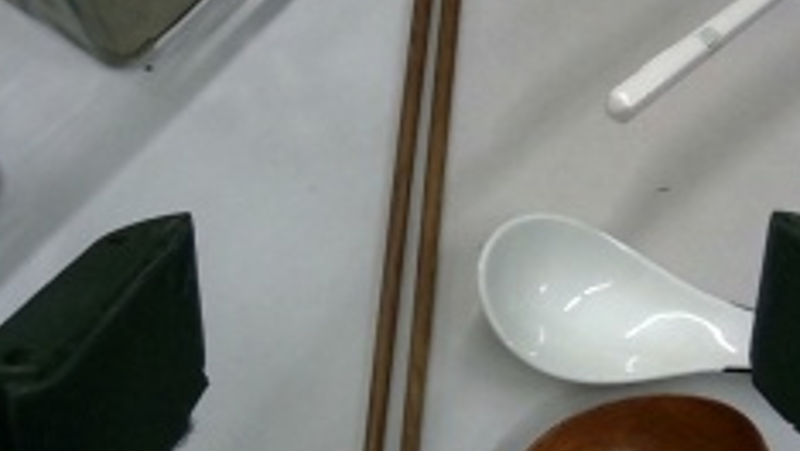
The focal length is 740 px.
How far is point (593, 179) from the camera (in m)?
0.22
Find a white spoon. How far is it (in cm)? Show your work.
Pixel: (593, 312)
Edge pixels: (484, 258), (710, 371)
Size in pixels = √((710 − 484)² + (371 − 258)²) = 253 px
Actual size ≈ 6.4 cm
Depth = focal length × actual size ÷ size in pixels = 740 × 6.4 ÷ 253 = 18.7 cm
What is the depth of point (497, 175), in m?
0.22
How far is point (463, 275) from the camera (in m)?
0.21
